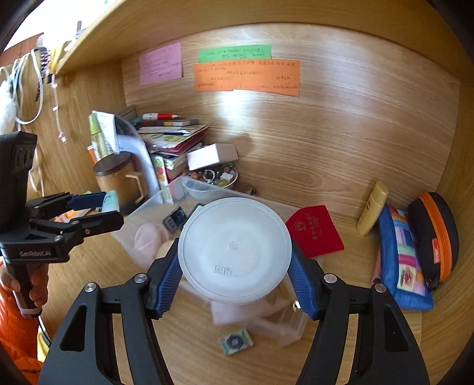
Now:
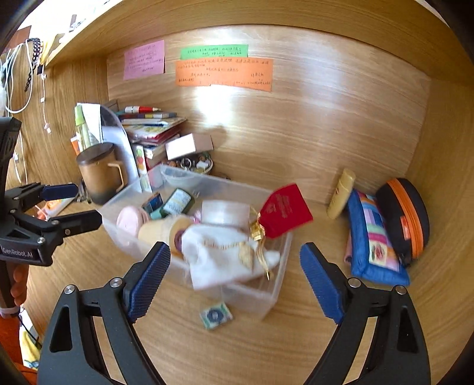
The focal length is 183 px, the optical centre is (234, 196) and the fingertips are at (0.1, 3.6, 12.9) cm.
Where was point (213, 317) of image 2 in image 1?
[233, 343]
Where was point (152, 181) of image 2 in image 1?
[173, 193]
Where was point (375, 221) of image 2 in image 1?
[405, 241]
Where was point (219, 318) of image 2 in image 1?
[239, 345]
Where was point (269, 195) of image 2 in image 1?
[297, 212]
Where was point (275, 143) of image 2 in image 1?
[304, 152]
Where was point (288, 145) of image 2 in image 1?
[317, 155]
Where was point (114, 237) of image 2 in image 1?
[132, 253]
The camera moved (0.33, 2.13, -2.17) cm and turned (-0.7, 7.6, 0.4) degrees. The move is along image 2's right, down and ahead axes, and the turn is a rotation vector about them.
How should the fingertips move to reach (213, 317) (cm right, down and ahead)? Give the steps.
Match in image 1: (233, 343)
Lens distortion: too large to triangulate
Depth ≈ 17.6 cm
Right of the camera ≈ -2.5 cm
Down from the camera ≈ 14.0 cm
Offset = (right, down, depth) − fingertips = (-2.5, 14.0, 17.6) − (0.1, 3.6, 12.9) = (-2.6, 10.4, 4.7) cm
Between the fingers? no
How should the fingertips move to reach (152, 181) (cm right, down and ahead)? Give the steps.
Match in image 1: (173, 193)
Lens distortion: too large to triangulate
Depth ≈ 31.5 cm
Right of the camera ≈ -15.3 cm
Down from the camera ≈ -2.7 cm
Offset = (right, down, depth) − fingertips = (-15.3, -2.7, 31.5) − (0.1, 3.6, 12.9) = (-15.4, -6.3, 18.6) cm
Between the fingers? no
